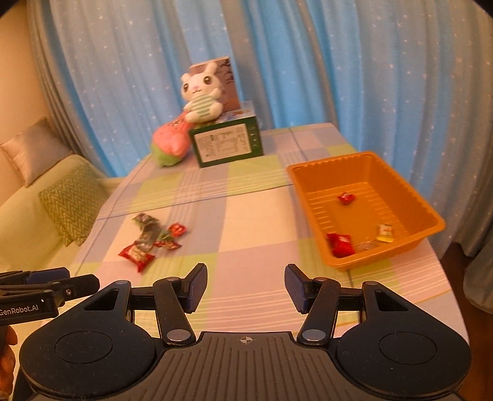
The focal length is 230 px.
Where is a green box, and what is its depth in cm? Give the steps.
Pixel: (230, 138)
Edges: (192, 145), (258, 127)
Size in the image = √((258 − 192)² + (145 − 127)²) = 68 px
Actual size ≈ 20.0 cm
Distance = focal length × actual size ÷ size in the image = 230 × 20.0 ÷ 68 = 67.6 cm
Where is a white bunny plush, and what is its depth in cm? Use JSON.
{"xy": [201, 89], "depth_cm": 59.7}
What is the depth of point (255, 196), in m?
0.53
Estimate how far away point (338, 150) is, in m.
0.62
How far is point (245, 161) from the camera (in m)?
0.68
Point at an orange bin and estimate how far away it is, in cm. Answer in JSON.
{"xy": [385, 199], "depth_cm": 41.5}
